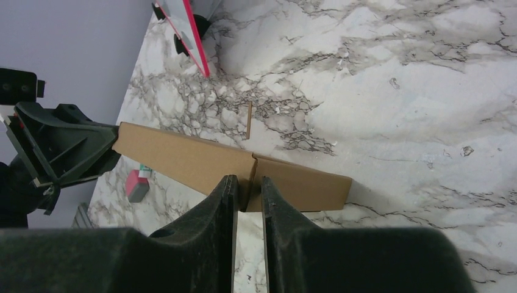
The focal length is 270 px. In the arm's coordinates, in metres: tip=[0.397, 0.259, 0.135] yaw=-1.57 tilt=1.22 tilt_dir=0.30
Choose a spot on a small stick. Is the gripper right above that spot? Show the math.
Small stick: at (250, 105)
Going straight down, the gripper lands at: (300, 188)
Offset right in the picture ≈ -0.115 m
Offset up in the picture ≈ 0.119 m
Picture right, in the arm's axes = (cos(yaw), sin(yaw)) = (cos(-1.57), sin(-1.57)) = (0.001, -1.000)
Picture up, in the arm's axes = (-sin(yaw), cos(yaw)) = (1.000, 0.001)
Move = offset right × picture right + offset up × picture up = -0.115 × (0.001, -1.000) + 0.119 × (1.000, 0.001) = (0.119, 0.115) m
Goal = tip + move = (0.397, 0.259) + (0.119, 0.115) = (0.516, 0.374) m
Length of the move = √(0.119² + 0.115²) = 0.165 m
Lined up (within 0.02 m)? 0.165 ≥ 0.02, so no
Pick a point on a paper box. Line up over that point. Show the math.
Paper box: at (192, 160)
Going straight down, the gripper lands at: (300, 188)
Offset right in the picture ≈ -0.056 m
Offset up in the picture ≈ 0.020 m
Picture right, in the arm's axes = (cos(yaw), sin(yaw)) = (cos(-1.57), sin(-1.57)) = (0.001, -1.000)
Picture up, in the arm's axes = (-sin(yaw), cos(yaw)) = (1.000, 0.001)
Move = offset right × picture right + offset up × picture up = -0.056 × (0.001, -1.000) + 0.020 × (1.000, 0.001) = (0.020, 0.056) m
Goal = tip + move = (0.397, 0.259) + (0.020, 0.056) = (0.417, 0.315) m
Length of the move = √(0.020² + 0.056²) = 0.059 m
Lined up already (within 0.02 m)? 0.059 ≥ 0.02, so no
